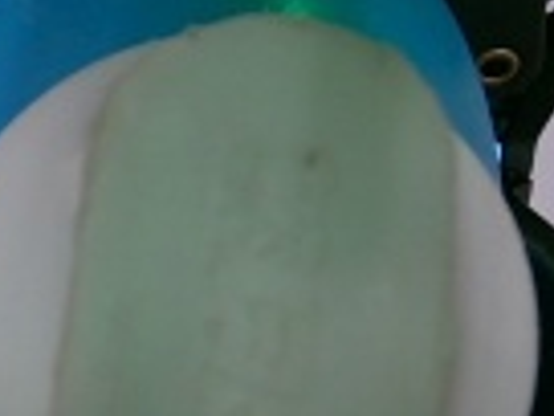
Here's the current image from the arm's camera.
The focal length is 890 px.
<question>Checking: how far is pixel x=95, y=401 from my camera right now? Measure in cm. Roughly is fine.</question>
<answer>6</answer>
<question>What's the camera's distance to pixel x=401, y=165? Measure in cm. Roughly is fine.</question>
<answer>7</answer>
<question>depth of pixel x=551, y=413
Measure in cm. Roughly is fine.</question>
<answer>9</answer>
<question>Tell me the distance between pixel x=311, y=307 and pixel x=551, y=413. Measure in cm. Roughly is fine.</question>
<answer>3</answer>
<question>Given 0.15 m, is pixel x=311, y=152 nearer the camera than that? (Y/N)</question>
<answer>Y</answer>
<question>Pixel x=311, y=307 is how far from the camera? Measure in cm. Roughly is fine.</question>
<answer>7</answer>
